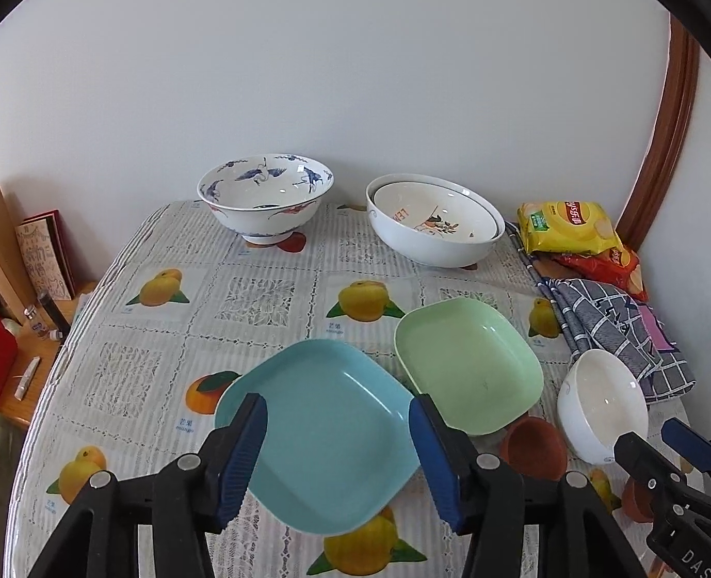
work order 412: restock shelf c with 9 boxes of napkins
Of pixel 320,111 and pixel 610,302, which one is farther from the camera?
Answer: Pixel 320,111.
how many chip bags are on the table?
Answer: two
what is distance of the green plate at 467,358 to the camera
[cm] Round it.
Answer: 31 centimetres.
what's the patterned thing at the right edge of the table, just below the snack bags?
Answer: a folded patterned cloth
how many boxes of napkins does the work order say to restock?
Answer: it says to restock 9 boxes of napkins.
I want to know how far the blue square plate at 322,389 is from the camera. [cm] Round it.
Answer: 26 centimetres.
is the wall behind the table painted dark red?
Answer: no, it's a pale grey-white
